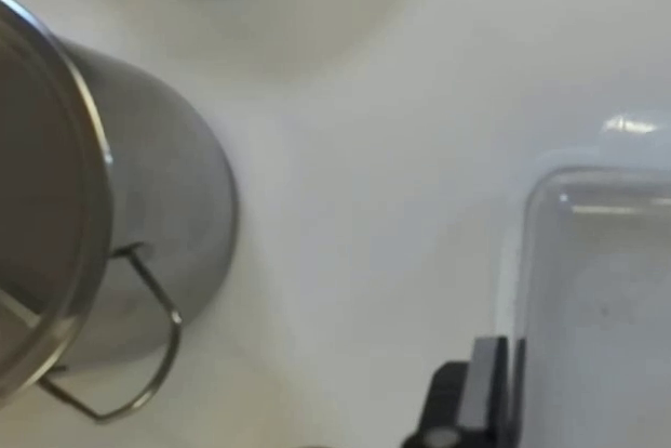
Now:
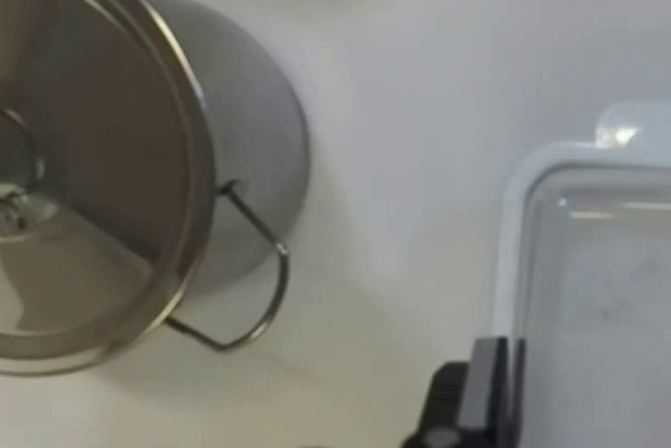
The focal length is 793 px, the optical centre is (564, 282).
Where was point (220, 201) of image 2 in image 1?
[118, 262]
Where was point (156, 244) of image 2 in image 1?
[45, 295]
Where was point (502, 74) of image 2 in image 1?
[442, 163]
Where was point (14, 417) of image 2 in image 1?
out of view
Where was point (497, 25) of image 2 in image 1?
[440, 115]
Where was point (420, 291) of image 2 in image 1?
[339, 377]
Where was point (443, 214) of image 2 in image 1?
[370, 299]
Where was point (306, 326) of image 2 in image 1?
[215, 407]
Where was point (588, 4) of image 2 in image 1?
[531, 102]
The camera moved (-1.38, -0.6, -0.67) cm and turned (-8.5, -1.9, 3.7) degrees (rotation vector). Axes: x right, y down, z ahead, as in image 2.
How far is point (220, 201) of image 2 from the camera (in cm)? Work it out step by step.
Same point in image 1: (118, 262)
Lens distortion: small
Without the rotation = (118, 262) rotated by (8.5, 1.9, -3.7) degrees = (143, 173)
Parallax in x = 143 − 220 = -77 px
Pixels from centre = 143 − 564 = -421 px
Depth = (focal length × move right − pixels from centre × move ahead) ÷ parallax = (793 × (-1.38) − (-421) × (-0.67)) ÷ (-77) = (-1094.34 − 282.07) ÷ (-77) = -1376.41 ÷ (-77) = 17.9 cm
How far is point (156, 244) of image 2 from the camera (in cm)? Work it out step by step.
Same point in image 1: (45, 295)
Lens distortion: small
Without the rotation = (45, 295) rotated by (8.5, 1.9, -3.7) degrees = (77, 210)
Parallax in x = 77 − 156 = -79 px
Pixels from centre = 77 − 564 = -487 px
Depth = (focal length × move right − pixels from centre × move ahead) ÷ parallax = (793 × (-1.38) − (-487) × (-0.67)) ÷ (-79) = (-1094.34 − 326.29) ÷ (-79) = -1420.63 ÷ (-79) = 18.0 cm
